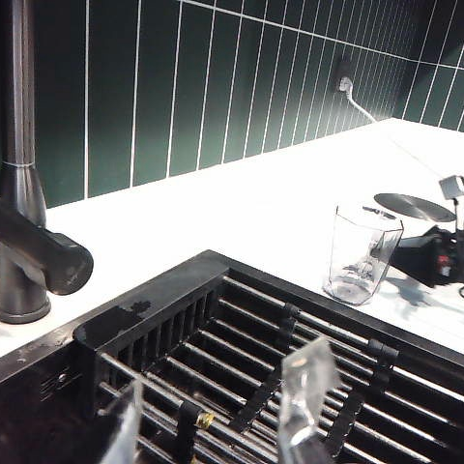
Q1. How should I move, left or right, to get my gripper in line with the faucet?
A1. left

